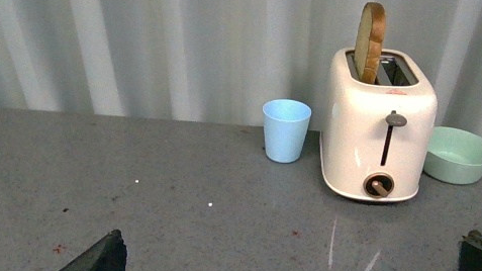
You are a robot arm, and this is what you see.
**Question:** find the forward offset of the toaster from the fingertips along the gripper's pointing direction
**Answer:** Roughly 37.5 centimeters.

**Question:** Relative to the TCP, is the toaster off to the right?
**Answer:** Yes.

